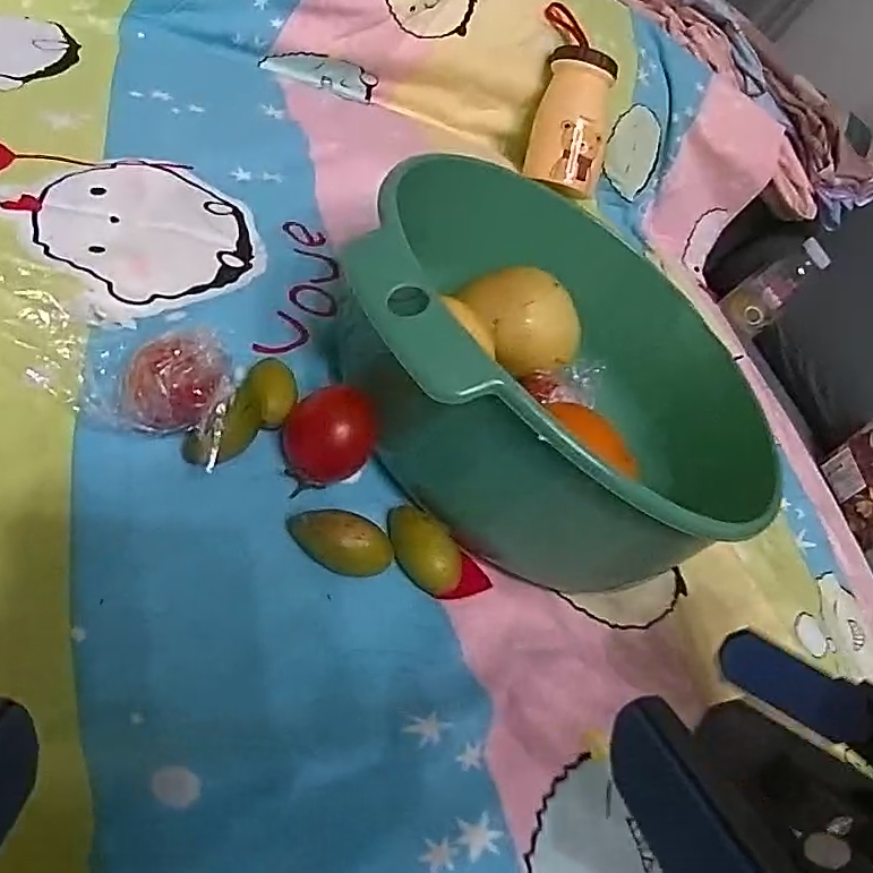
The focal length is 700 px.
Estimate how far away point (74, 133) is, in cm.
28.8
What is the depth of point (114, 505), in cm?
19.4
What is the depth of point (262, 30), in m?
0.45
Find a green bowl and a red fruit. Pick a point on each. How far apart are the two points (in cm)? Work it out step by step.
Green bowl: at (473, 447), depth: about 21.0 cm
Red fruit: at (328, 437), depth: about 22.2 cm
Difference in the image plane: about 4.5 cm
Depth difference = 22.2 - 21.0 = 1.2 cm
Distance = sqrt(difference in the image plane^2 + depth difference^2) = sqrt(4.5^2 + 1.2^2) = 4.7 cm
